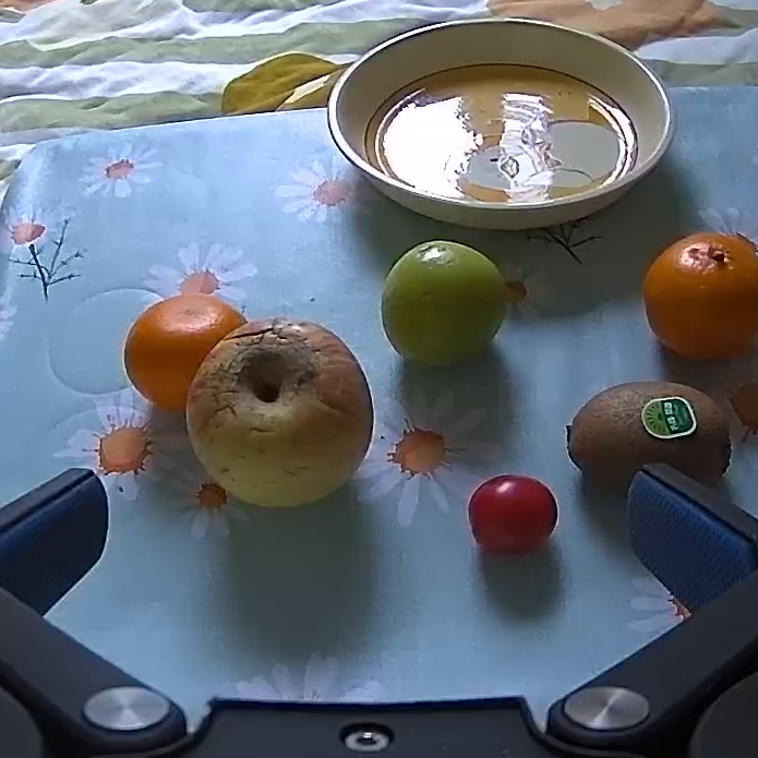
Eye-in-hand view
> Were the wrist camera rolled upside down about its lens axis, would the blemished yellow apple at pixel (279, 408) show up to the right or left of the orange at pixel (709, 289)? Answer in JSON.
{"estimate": "right"}
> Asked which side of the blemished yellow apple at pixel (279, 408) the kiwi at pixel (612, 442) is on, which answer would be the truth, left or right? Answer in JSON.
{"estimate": "right"}
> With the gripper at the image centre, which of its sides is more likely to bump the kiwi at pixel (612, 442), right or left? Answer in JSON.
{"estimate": "right"}
